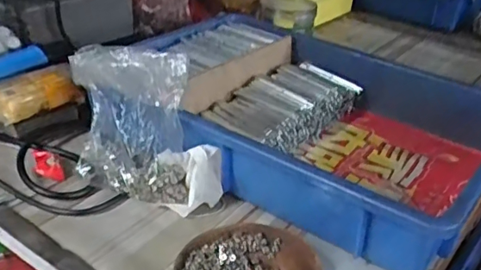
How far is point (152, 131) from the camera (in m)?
0.473
